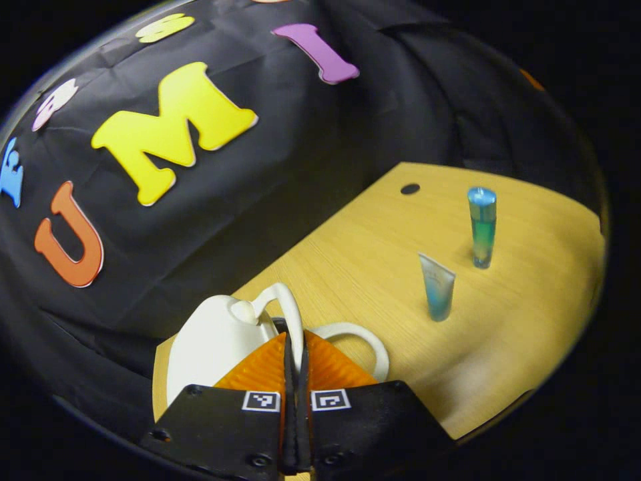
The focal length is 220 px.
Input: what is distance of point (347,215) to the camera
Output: around 57.0cm
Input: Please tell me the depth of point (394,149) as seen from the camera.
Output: around 59.7cm
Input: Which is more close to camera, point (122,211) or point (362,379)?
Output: point (362,379)
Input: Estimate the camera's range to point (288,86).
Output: around 39.4cm
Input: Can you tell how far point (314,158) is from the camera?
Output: around 51.4cm
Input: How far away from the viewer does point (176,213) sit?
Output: around 38.7cm
